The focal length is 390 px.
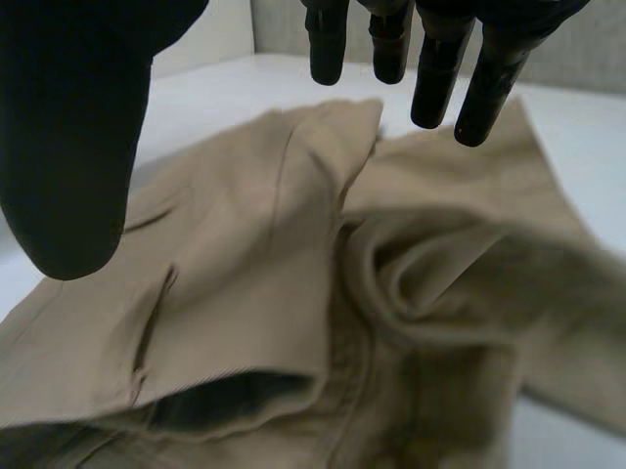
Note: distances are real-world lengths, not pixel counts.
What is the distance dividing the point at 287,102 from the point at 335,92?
96mm

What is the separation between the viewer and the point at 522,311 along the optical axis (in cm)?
23.3

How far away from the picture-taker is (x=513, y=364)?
0.651ft

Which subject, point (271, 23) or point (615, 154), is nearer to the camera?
point (615, 154)

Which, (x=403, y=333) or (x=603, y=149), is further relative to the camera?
(x=603, y=149)

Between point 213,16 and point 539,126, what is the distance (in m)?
0.672

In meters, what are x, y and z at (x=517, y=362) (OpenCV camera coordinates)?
(0.109, 0.069, 0.200)

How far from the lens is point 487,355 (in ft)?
0.672

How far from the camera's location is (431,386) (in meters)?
0.199

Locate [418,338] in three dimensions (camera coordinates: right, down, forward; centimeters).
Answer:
(6.2, 6.1, 21.8)

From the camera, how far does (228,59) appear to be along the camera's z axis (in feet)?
2.844

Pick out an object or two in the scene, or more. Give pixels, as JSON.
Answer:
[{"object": "shorts", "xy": [293, 294]}]

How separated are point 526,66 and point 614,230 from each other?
45.9 centimetres

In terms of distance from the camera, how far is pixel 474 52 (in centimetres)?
68.7

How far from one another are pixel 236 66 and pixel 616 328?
2.564 ft

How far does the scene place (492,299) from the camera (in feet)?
0.788

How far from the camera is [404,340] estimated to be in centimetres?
21.9

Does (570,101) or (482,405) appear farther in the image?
(570,101)
